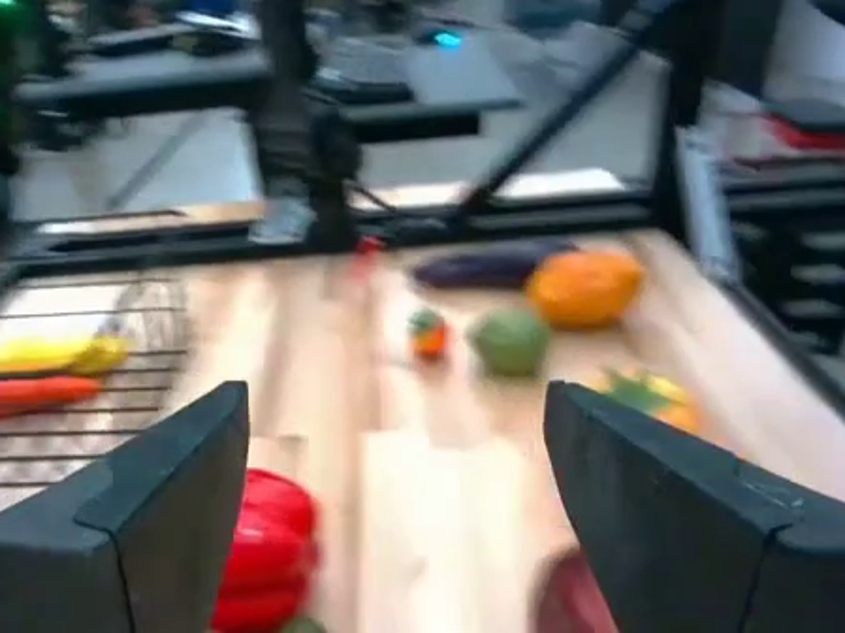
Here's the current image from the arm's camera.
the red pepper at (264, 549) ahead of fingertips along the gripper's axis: 14 cm.
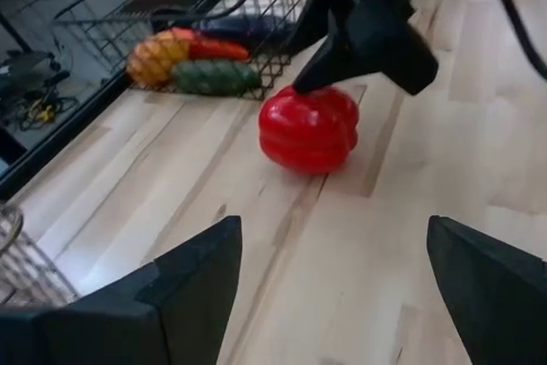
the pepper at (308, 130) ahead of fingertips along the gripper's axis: 19 cm.
